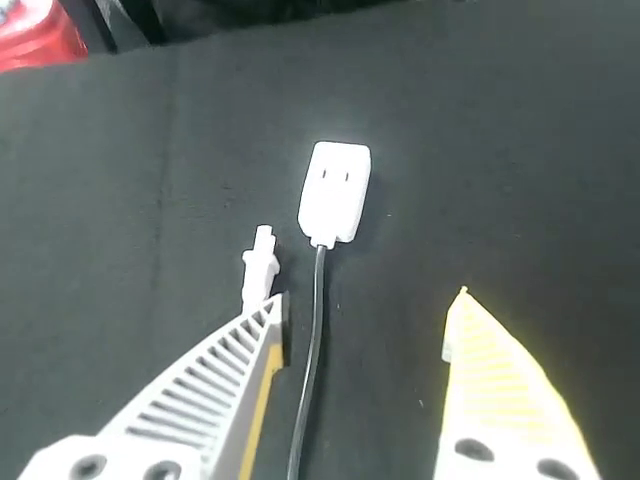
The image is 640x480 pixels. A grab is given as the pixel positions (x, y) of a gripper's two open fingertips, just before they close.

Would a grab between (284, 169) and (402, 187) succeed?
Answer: Yes

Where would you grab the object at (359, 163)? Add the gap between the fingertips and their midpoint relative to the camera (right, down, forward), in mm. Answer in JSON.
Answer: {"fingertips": [[282, 213], [380, 228]], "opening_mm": 52, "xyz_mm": [11, -6, 237]}

